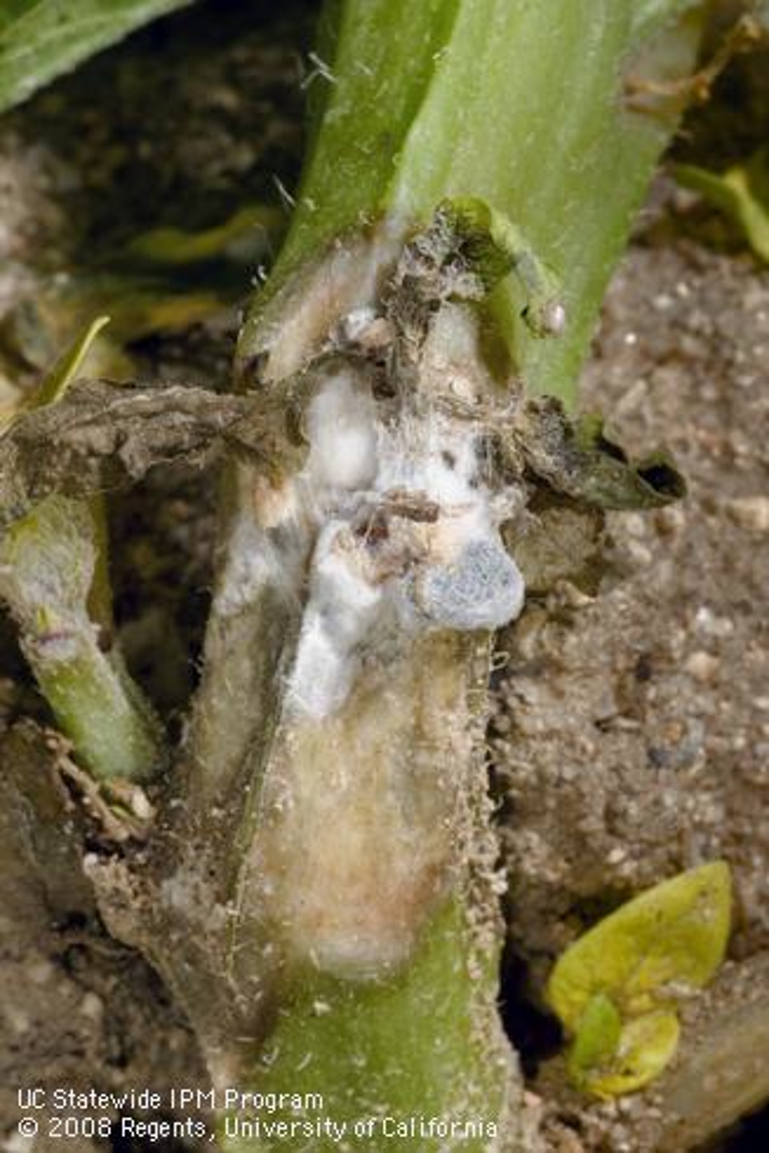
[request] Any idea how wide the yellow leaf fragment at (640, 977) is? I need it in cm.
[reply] 0.8 centimeters
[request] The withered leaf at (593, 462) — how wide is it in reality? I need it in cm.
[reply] 0.5 centimeters
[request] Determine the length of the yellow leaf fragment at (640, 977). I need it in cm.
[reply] 1.8 centimeters
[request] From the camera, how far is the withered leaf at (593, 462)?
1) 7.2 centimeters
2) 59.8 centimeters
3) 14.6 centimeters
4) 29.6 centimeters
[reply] 3)
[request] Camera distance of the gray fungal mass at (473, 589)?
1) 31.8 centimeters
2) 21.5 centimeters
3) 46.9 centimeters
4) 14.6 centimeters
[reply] 4)
